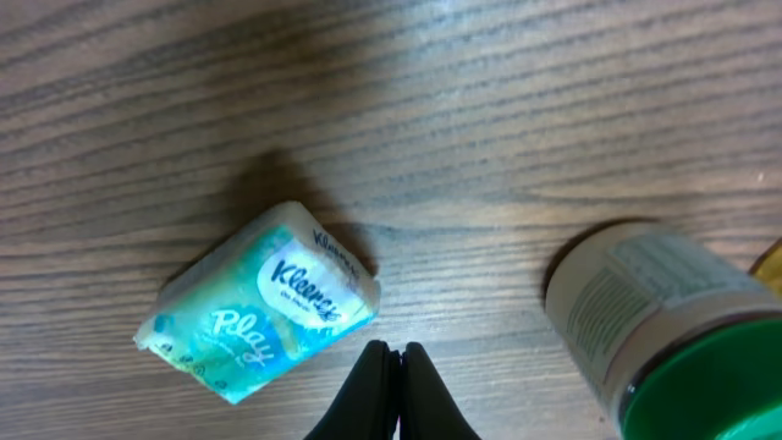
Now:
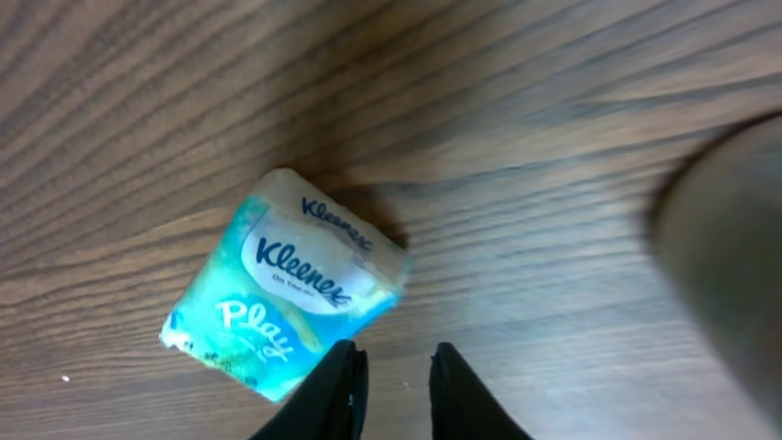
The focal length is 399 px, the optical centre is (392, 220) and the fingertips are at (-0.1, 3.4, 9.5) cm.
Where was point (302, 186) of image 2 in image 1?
[310, 219]
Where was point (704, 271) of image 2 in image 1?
[575, 311]
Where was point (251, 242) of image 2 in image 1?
[271, 262]
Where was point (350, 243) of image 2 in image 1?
[346, 271]
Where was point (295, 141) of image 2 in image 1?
[304, 179]
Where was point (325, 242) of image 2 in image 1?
[330, 269]
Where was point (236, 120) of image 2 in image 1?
[257, 153]
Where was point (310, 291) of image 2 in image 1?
[309, 307]
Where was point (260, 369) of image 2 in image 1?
[233, 374]
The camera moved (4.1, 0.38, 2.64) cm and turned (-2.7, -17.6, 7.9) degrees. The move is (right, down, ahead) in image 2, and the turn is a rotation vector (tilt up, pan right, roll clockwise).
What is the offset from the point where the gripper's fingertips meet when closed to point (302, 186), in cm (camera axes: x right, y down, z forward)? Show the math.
Match in image 1: (310, 219)
Lens distortion: small
With the camera's turn undone = (310, 219) rotated by (2.7, 17.6, -7.9) degrees = (433, 203)
Shift in x = 433 − 302 = 131 px
Pixels from centre = 433 − 392 = 41 px
Depth = (focal length × move right − pixels from centre × move ahead) ÷ shift = (399 × 4.1 − 41 × 2.64) ÷ 131 = (1635.9 − 108.24) ÷ 131 = 1527.66 ÷ 131 = 11.7 cm
Right of the camera = (x − centre x) × depth ÷ focal length = (302 − 392) × 11.7 ÷ 399 = -2.6 cm
Down from the camera = (y − centre y) × depth ÷ focal length = (186 − 220) × 11.7 ÷ 399 = -1.0 cm
From the fingertips = (right, down, depth) − fingertips = (-2.6, -1.0, 11.7) − (-0.1, 3.4, 9.5) = (-2.5, -4.4, 2.2) cm
Is that point where the fingertips would close? no
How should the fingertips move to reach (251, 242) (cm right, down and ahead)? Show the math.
Match in image 1: (271, 262)
Lens distortion: small
With the camera's turn undone = (271, 262) rotated by (2.7, 17.6, -7.9) degrees = (402, 249)
Shift in x = 402 − 251 = 151 px
Pixels from centre = 402 − 392 = 10 px
Depth = (focal length × move right − pixels from centre × move ahead) ÷ shift = (399 × 4.1 − 10 × 2.64) ÷ 151 = (1635.9 − 26.4) ÷ 151 = 1609.5 ÷ 151 = 10.7 cm
Right of the camera = (x − centre x) × depth ÷ focal length = (251 − 392) × 10.7 ÷ 399 = -3.8 cm
Down from the camera = (y − centre y) × depth ÷ focal length = (242 − 220) × 10.7 ÷ 399 = 0.6 cm
From the fingertips = (right, down, depth) − fingertips = (-3.8, 0.6, 10.7) − (-0.1, 3.4, 9.5) = (-3.7, -2.8, 1.2) cm
Is that point where the fingertips would close? no
